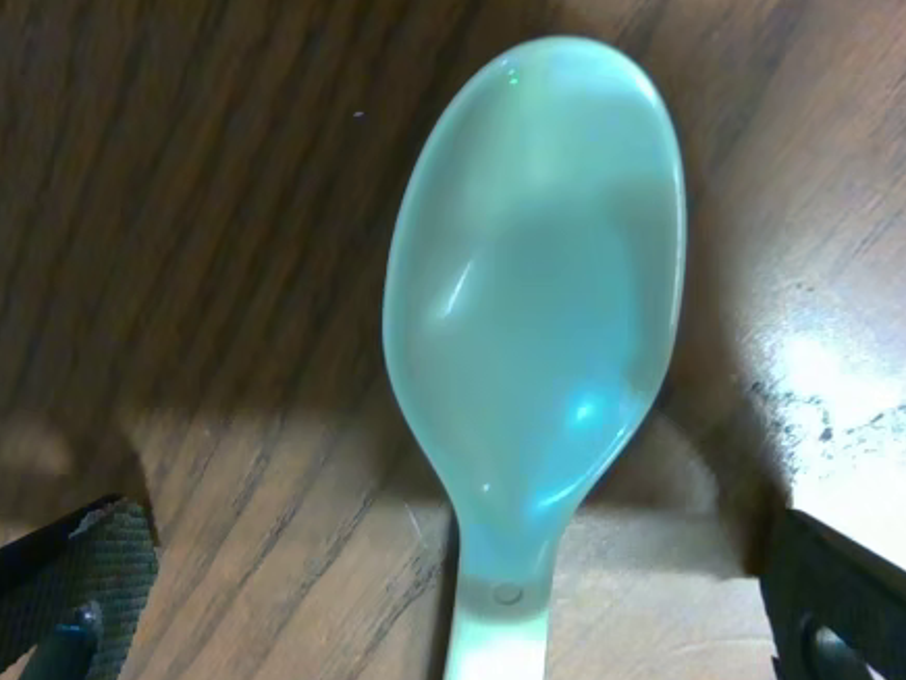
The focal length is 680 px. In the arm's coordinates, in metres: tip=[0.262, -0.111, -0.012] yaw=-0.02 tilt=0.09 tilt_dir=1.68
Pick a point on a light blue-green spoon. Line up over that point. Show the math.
Light blue-green spoon: pixel (533, 283)
Spot straight below the gripper: (445, 548)
Offset right in the image ≈ 0.010 m
Offset up in the image ≈ 0.042 m
Image right, in the arm's axes = (cos(yaw), sin(yaw)) = (cos(-0.02), sin(-0.02)) = (1.000, -0.020)
Image up, in the arm's axes = (-sin(yaw), cos(yaw)) = (0.020, 1.000)
Move = offset right · image right + offset up · image up = 0.010 · (1.000, -0.020) + 0.042 · (0.020, 1.000) = (0.011, 0.042) m
Goal = tip + move = (0.262, -0.111) + (0.011, 0.042) = (0.273, -0.069) m
Distance to move = √(0.011² + 0.042²) = 0.043 m
Already lined up (within 0.02 m)? 0.043 ≥ 0.02, so no
